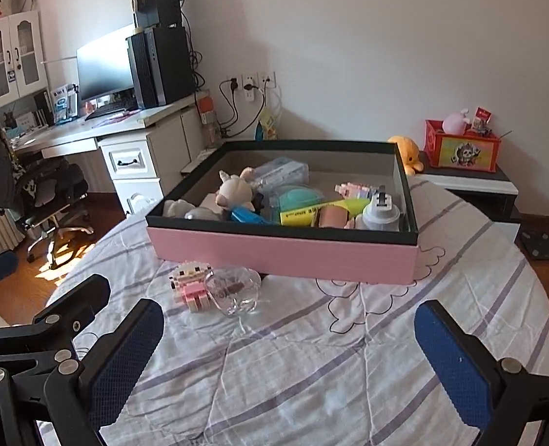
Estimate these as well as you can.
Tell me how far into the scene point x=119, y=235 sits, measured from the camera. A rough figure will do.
38 cm

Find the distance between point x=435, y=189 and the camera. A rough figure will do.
40 cm

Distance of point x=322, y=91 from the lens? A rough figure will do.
131 cm

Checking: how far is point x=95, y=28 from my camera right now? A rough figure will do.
136 cm

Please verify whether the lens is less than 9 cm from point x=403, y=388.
no

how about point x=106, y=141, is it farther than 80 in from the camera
no

